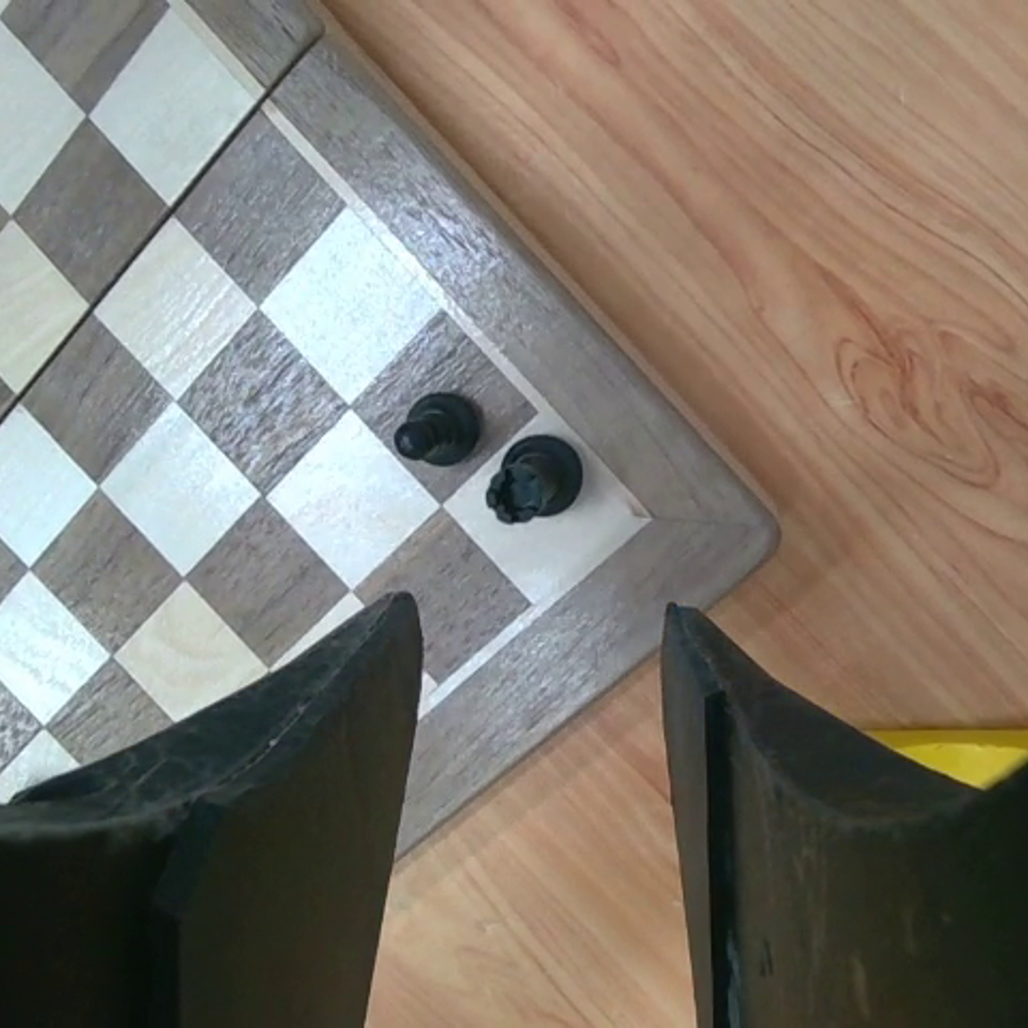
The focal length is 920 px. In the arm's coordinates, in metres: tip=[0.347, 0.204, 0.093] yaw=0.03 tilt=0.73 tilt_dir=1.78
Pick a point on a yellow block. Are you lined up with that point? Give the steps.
Yellow block: pixel (977, 754)
Where the gripper would land if lowered vertically: (586, 554)
Error right in the image: about 0.088 m
Error up in the image: about -0.047 m
Image right, in the arm's axes = (cos(yaw), sin(yaw)) = (cos(0.03), sin(0.03)) = (1.000, 0.030)
Image up, in the arm's axes = (-sin(yaw), cos(yaw)) = (-0.030, 1.000)
Move = error right * image right + error up * image up = 0.088 * (1.000, 0.030) + (-0.047) * (-0.030, 1.000) = (0.089, -0.044) m
Goal = tip + move = (0.347, 0.204) + (0.089, -0.044) = (0.436, 0.160) m
Distance to move = sqrt(0.089^2 + (-0.044)^2) = 0.099 m
Lined up (within 0.02 m)? 0.099 >= 0.02, so no
